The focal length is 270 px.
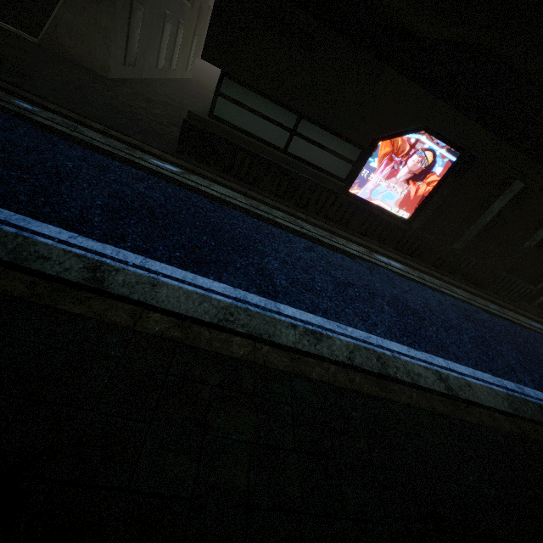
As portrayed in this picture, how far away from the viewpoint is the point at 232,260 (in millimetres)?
4203

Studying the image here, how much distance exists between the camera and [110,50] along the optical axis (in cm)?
892

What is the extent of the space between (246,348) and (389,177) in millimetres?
6162

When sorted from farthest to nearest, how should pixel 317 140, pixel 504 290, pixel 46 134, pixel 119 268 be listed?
1. pixel 504 290
2. pixel 317 140
3. pixel 46 134
4. pixel 119 268

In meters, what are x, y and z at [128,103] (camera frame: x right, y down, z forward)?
(-4.25, -5.01, 8.07)

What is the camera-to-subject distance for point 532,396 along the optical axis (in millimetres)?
4992

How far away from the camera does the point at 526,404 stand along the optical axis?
470 centimetres

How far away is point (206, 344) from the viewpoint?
2816mm

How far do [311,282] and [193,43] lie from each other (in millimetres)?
19457

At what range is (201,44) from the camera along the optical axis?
94.0 ft

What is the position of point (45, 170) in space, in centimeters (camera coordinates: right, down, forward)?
(-327, -145, 392)

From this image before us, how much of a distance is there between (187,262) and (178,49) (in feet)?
54.3

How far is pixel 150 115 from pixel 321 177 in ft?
17.9

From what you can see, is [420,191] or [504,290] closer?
[420,191]

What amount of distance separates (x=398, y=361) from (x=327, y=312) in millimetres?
1256

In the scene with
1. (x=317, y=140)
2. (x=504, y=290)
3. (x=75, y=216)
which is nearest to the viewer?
(x=75, y=216)

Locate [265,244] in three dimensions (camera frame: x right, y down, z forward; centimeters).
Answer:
(-12, -50, 506)

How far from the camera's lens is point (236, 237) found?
4820 millimetres

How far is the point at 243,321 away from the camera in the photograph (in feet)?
10.9

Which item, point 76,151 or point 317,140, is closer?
point 76,151

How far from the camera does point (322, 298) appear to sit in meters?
4.50

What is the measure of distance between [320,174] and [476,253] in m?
5.53

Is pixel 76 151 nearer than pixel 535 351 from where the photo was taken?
Yes
